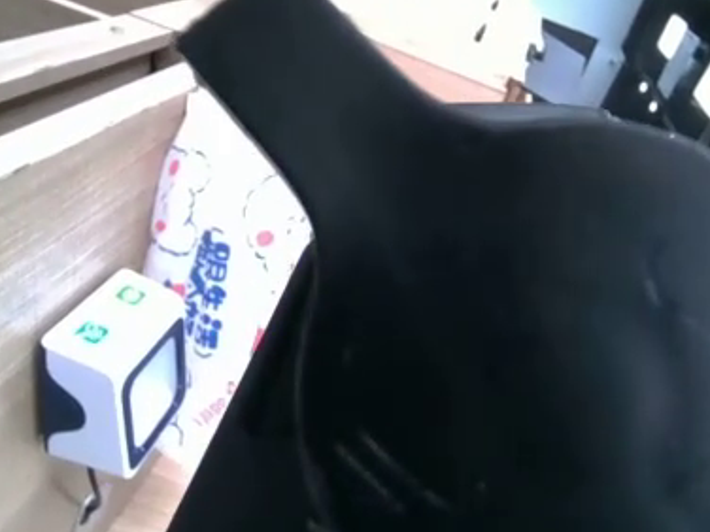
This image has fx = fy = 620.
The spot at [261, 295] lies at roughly 46.5cm from the camera.
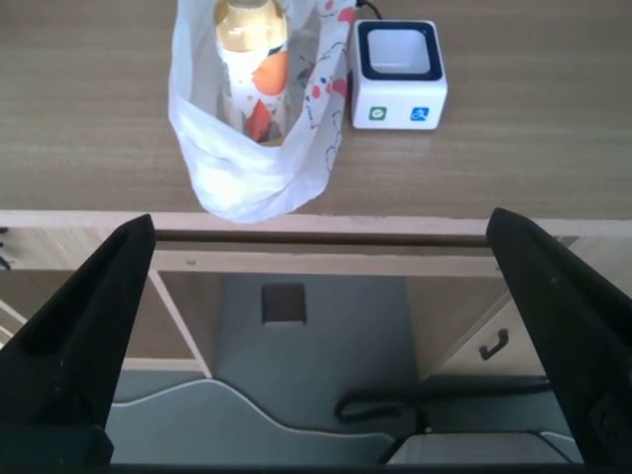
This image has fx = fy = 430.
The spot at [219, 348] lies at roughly 106.1cm from the camera.
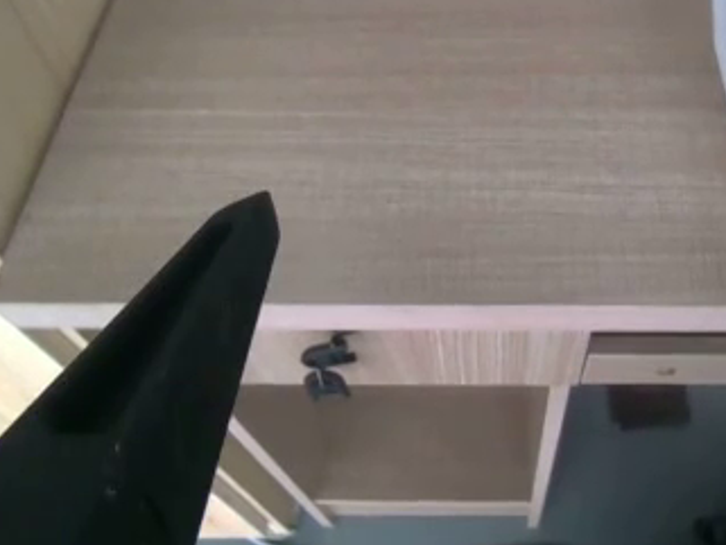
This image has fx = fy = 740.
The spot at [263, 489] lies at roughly 90.0cm from the camera.
